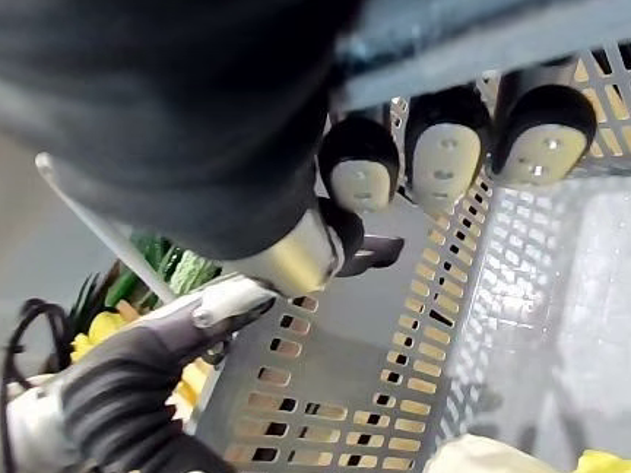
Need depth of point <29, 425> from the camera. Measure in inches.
Approx. 8.5 inches

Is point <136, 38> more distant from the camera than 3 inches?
No

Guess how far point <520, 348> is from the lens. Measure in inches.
Approx. 12.0 inches

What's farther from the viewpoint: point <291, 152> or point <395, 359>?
Point <395, 359>

